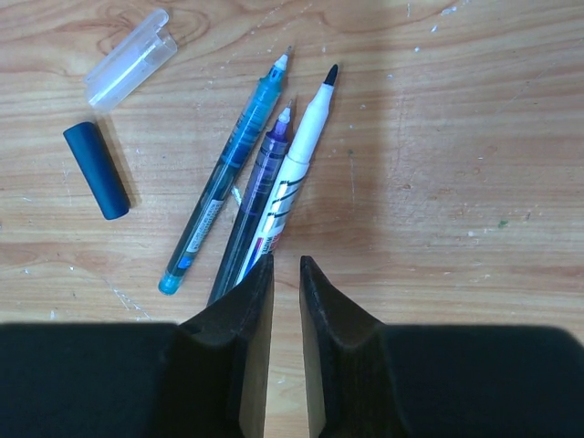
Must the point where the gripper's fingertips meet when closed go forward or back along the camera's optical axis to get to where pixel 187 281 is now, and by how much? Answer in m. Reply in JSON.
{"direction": "forward", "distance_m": 0.028}

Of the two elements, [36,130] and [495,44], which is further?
[36,130]

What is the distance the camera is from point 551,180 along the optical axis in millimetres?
130

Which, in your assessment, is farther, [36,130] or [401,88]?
[36,130]

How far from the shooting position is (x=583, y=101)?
0.389 feet

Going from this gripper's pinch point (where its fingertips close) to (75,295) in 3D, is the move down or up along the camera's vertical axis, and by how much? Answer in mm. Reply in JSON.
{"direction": "down", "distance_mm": 24}

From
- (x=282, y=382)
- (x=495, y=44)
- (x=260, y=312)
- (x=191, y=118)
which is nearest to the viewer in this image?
(x=260, y=312)

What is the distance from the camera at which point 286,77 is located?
5.13 inches

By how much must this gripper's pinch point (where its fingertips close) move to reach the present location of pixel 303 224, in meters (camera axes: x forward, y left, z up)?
(0.005, -0.012, 0.016)

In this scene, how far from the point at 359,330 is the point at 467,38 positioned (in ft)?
0.338

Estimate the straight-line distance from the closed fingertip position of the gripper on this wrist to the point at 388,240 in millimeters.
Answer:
49

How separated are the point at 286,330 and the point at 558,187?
13.3 cm

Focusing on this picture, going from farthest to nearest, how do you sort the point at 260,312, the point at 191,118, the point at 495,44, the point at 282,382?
the point at 282,382
the point at 191,118
the point at 495,44
the point at 260,312

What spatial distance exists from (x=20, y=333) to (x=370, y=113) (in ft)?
0.402

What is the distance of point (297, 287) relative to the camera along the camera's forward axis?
0.168 meters

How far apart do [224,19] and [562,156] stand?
0.430ft

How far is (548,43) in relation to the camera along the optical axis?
0.114 metres

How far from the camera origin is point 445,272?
0.153 m

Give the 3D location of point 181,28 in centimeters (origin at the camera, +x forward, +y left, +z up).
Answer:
(12.9, 4.0, 6.9)

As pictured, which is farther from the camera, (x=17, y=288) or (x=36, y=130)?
(x=17, y=288)

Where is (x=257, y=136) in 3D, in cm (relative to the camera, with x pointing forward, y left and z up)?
(13.7, 1.2, 3.1)

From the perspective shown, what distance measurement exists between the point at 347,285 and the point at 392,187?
1.99 inches

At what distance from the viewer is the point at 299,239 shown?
0.157m

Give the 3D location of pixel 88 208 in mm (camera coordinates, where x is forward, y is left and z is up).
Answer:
(168, 96, 4)

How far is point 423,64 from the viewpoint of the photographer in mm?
122

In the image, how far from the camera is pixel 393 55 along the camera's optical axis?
122 millimetres

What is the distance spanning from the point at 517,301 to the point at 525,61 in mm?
98
